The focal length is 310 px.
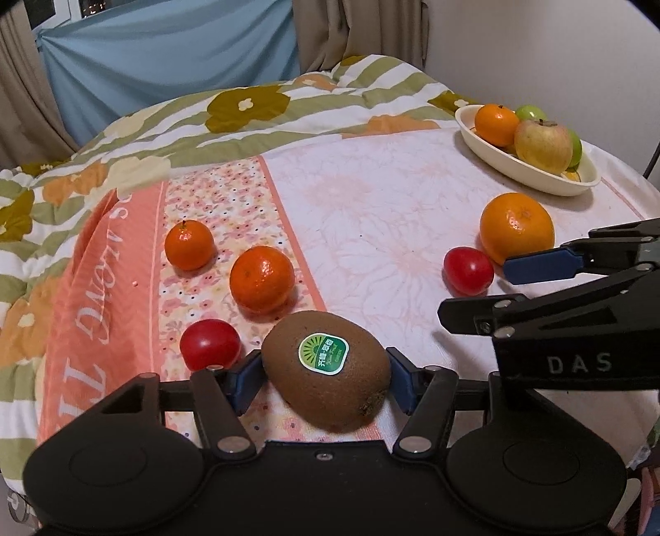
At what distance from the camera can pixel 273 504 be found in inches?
1.76

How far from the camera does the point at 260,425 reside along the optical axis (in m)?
0.143

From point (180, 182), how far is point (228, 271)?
15.2 centimetres

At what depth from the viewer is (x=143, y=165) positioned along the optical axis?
66.8 centimetres

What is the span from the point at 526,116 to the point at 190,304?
0.440 metres

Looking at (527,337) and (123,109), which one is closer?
(527,337)

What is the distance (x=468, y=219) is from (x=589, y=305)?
176 mm

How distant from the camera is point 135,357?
0.548 ft

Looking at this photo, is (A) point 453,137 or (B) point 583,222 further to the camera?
(A) point 453,137

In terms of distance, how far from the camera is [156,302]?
19.4cm

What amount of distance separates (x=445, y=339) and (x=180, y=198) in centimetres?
26.2

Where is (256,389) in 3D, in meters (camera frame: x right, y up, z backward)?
(-0.030, -0.045, -0.128)

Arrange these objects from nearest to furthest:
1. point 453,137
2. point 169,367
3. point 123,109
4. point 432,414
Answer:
point 432,414 < point 169,367 < point 453,137 < point 123,109

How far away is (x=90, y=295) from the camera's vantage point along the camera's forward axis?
6.28 inches

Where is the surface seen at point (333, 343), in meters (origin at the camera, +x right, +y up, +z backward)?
(0.004, -0.024, -0.127)

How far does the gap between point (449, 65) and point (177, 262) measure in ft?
4.895

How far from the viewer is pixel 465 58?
953 millimetres

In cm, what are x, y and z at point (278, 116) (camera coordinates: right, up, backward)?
(-12.7, 46.6, -74.3)

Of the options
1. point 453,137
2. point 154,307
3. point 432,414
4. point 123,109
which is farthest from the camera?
point 123,109

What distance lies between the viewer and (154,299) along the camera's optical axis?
0.195m

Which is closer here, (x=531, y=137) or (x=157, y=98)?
(x=531, y=137)

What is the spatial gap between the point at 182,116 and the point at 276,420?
1002mm

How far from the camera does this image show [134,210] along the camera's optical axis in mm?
258
